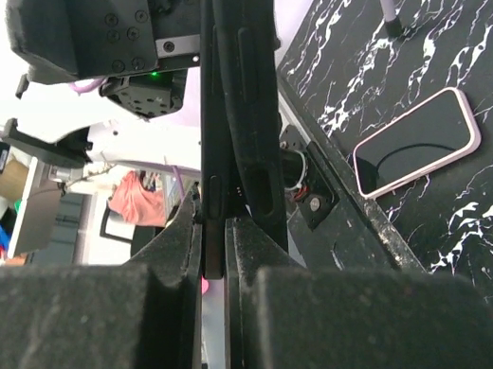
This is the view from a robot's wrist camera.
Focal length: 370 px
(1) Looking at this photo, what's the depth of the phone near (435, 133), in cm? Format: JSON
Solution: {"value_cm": 38.8}
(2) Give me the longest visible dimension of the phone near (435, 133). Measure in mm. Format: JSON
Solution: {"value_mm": 154}
